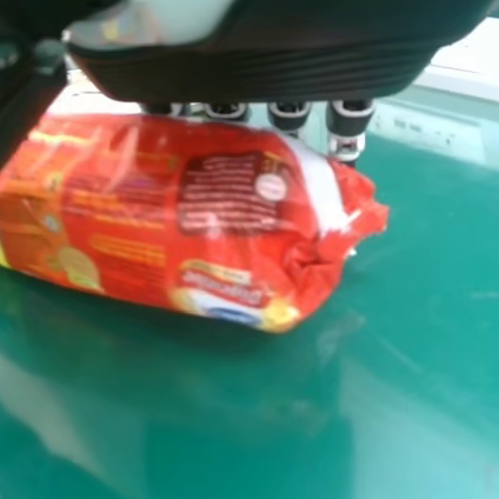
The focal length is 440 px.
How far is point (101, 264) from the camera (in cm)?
12.5
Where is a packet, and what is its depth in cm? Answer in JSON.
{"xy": [155, 212], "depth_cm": 11.4}
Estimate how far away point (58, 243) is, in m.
0.129
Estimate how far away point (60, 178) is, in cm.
12.5
